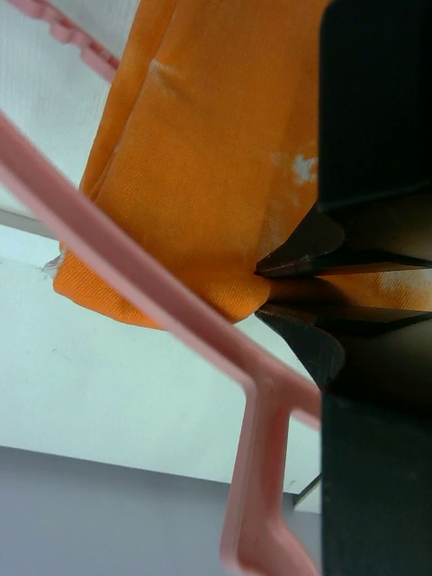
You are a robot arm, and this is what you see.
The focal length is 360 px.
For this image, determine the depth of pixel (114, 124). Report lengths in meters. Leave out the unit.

0.146

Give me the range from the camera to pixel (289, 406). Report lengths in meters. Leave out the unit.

0.126

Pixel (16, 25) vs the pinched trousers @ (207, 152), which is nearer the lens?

pinched trousers @ (207, 152)

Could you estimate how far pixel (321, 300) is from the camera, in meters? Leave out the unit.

0.130

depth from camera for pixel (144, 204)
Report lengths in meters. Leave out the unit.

0.136

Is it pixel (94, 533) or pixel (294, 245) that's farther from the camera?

pixel (94, 533)

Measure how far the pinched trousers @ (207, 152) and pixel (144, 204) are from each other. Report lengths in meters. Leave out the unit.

0.033

